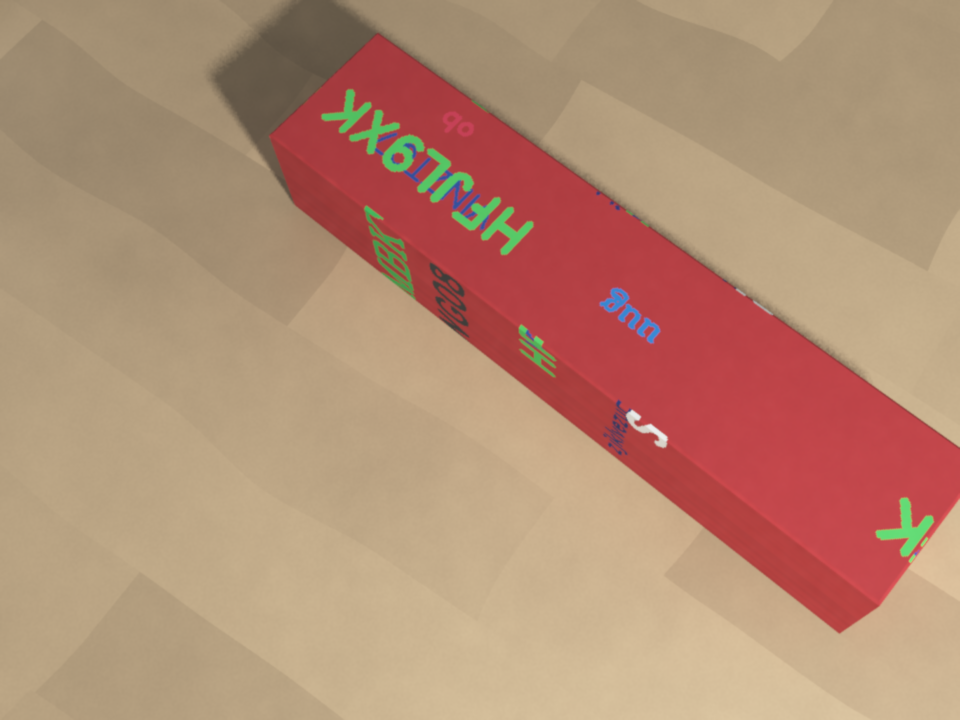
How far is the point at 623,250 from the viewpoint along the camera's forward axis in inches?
11.47

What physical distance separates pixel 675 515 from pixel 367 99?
133 mm

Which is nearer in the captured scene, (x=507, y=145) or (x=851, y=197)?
(x=507, y=145)

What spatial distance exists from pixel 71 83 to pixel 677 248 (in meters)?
0.193

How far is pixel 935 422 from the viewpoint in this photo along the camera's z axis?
312 mm

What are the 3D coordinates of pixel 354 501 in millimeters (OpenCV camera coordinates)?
(-32, 36, 310)

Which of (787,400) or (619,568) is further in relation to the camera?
(619,568)

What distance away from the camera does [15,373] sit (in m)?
0.327

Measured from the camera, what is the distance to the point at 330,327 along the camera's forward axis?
32.9 cm

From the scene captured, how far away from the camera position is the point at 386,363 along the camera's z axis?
324 millimetres

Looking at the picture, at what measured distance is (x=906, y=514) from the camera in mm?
264

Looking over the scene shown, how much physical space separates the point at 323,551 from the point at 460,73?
14.8cm

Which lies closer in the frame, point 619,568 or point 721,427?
point 721,427

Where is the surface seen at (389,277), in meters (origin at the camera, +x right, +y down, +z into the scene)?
(-0.025, -0.023, 0.331)

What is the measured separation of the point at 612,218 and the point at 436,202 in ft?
0.143

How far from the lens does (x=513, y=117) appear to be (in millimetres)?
351

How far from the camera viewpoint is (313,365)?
32.5 centimetres
